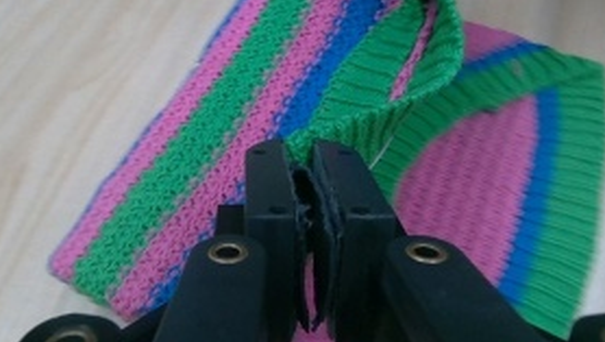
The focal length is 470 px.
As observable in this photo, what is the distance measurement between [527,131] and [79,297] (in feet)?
0.58

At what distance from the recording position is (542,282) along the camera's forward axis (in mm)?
153

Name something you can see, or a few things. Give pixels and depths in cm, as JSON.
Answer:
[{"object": "cloth", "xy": [236, 133], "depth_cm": 18.0}]

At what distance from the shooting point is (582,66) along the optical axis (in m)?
0.20

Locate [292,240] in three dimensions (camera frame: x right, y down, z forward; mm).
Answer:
(-2, 12, 80)

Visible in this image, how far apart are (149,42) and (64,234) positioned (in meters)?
0.10

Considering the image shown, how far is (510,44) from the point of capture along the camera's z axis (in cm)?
20.1

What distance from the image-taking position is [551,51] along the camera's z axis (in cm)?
19.9

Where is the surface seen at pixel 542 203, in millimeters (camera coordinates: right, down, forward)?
(81, 11, 167)

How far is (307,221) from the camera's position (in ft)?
0.32

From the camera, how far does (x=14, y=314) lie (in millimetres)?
163

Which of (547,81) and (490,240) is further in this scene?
(547,81)

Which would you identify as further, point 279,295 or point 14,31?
point 14,31

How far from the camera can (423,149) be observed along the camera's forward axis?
0.18m

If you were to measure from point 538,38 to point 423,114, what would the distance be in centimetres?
6.9

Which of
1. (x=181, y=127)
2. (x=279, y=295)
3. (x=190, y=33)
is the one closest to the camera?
(x=279, y=295)

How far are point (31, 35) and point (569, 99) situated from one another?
25.7 cm

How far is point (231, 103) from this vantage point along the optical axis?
0.608 ft
